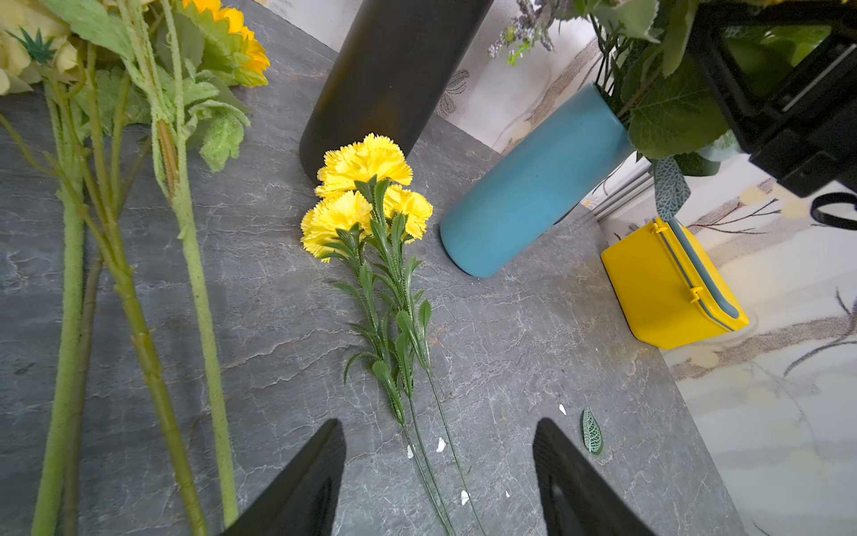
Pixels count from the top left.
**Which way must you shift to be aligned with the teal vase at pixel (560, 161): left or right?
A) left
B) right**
B) right

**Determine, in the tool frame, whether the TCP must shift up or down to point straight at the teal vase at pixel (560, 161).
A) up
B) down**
A) up

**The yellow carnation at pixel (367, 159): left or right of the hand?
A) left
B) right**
A) left

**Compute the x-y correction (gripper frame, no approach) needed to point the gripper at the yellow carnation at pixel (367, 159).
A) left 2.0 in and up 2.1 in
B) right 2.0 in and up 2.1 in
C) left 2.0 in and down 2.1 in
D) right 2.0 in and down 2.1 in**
A) left 2.0 in and up 2.1 in

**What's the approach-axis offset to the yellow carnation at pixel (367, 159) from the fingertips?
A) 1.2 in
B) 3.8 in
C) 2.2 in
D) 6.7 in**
D) 6.7 in

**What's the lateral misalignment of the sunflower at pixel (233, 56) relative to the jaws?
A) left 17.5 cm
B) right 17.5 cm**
A) left 17.5 cm

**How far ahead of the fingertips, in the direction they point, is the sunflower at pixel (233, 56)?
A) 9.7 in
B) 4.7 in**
A) 9.7 in

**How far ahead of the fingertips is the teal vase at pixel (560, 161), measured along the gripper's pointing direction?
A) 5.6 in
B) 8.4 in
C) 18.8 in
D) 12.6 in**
B) 8.4 in

